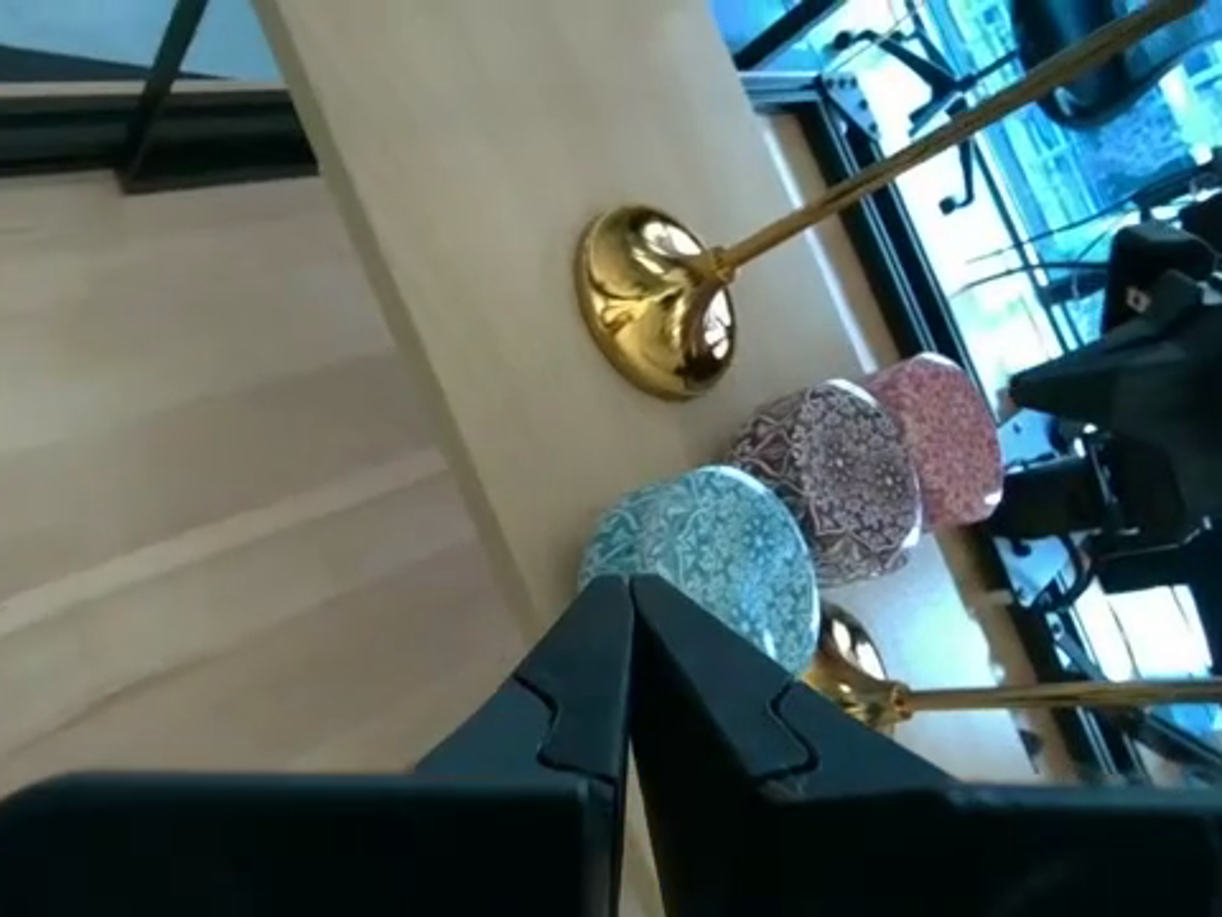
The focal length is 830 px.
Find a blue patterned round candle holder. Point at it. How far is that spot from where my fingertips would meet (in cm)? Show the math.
Where the fingertips would meet: at (621, 610), depth: about 11.0 cm
Blue patterned round candle holder: at (703, 531), depth: about 20.0 cm
Forward = object depth - fingertip depth = 20.0 - 11.0 = 9.0 cm
Right of the fingertips: about 2.8 cm
Down from the fingertips: about -0.3 cm
Straight-line distance = sqrt(forward^2 + right^2 + down^2) = sqrt(9.0^2 + 2.8^2 + (-0.3)^2) = 9.4 cm
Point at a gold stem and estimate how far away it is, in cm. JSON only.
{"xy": [897, 166], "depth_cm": 20.3}
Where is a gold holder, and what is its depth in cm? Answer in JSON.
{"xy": [653, 278], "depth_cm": 25.5}
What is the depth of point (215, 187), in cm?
34.8
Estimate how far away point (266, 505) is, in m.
0.327
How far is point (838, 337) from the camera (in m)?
0.334
